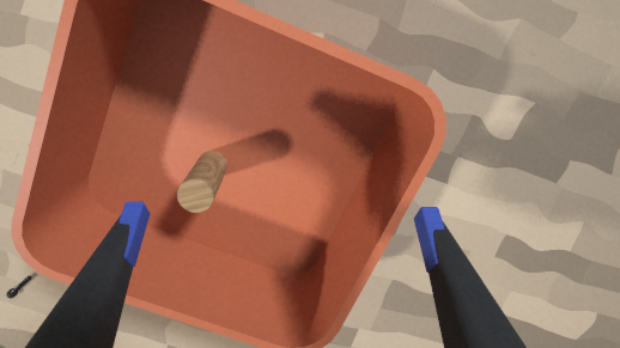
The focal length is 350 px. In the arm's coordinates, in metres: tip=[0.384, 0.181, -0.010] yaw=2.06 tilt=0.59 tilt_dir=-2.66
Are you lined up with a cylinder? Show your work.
Cylinder: pixel (202, 182)
Spot straight below the gripper: (283, 144)
Offset right in the picture ≈ -0.038 m
Offset up in the picture ≈ -0.006 m
Picture right, in the arm's axes = (cos(yaw), sin(yaw)) = (cos(2.06), sin(2.06)) = (-0.470, 0.883)
Picture up, in the arm's axes = (-sin(yaw), cos(yaw)) = (-0.883, -0.470)
Move = offset right · picture right + offset up · picture up = -0.038 · (-0.470, 0.883) + (-0.006) · (-0.883, -0.470) = (0.023, -0.031) m
New position = tip + move = (0.384, 0.181) + (0.023, -0.031) = (0.407, 0.150) m
Distance to move = √(0.023² + (-0.031)²) = 0.039 m
Lined up (within 0.02 m)? 0.039 ≥ 0.02, so no
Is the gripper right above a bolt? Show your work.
Bolt: pixel (18, 287)
Spot straight below the gripper: (283, 144)
Offset right in the picture ≈ -0.173 m
Offset up in the picture ≈ -0.102 m
Picture right, in the arm's axes = (cos(yaw), sin(yaw)) = (cos(2.06), sin(2.06)) = (-0.470, 0.883)
Picture up, in the arm's axes = (-sin(yaw), cos(yaw)) = (-0.883, -0.470)
Move = offset right · picture right + offset up · picture up = -0.173 · (-0.470, 0.883) + (-0.102) · (-0.883, -0.470) = (0.171, -0.105) m
New position = tip + move = (0.384, 0.181) + (0.171, -0.105) = (0.555, 0.076) m
Distance to move = √(0.171² + (-0.105)²) = 0.201 m
Lined up (within 0.02 m)? 0.201 ≥ 0.02, so no
